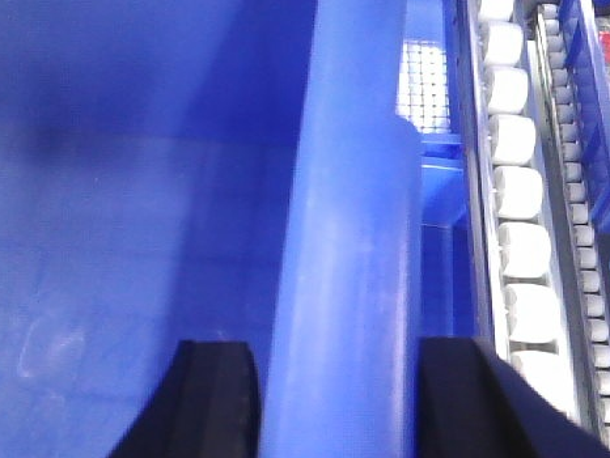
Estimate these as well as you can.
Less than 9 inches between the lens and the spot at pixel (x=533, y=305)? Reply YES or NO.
NO

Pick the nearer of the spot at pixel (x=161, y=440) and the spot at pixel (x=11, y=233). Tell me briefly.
The spot at pixel (x=161, y=440).

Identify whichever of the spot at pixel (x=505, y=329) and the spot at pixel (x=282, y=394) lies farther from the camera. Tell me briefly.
The spot at pixel (x=505, y=329) is farther.

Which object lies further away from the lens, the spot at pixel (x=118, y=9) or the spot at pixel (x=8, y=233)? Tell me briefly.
The spot at pixel (x=8, y=233) sits farther back.

